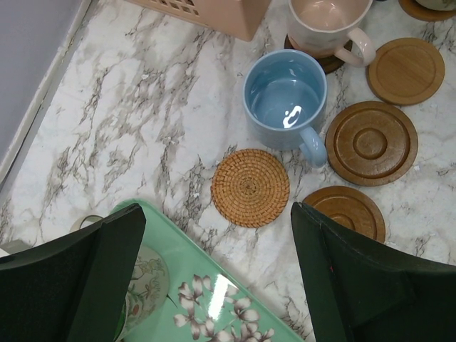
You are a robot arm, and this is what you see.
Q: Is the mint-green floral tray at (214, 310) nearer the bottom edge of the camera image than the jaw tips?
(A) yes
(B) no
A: A
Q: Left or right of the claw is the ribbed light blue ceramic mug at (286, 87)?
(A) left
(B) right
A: B
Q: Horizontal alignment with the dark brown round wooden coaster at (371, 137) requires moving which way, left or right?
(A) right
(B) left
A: A
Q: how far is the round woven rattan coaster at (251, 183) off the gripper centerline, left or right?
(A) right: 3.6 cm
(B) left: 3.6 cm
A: A
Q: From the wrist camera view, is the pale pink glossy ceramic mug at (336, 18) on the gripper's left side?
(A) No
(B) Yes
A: A
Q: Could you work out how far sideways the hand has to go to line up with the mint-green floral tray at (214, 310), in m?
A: Left: 0.014 m.
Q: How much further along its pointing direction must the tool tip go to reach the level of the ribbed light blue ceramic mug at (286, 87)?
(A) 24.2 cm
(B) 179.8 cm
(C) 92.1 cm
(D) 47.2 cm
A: A
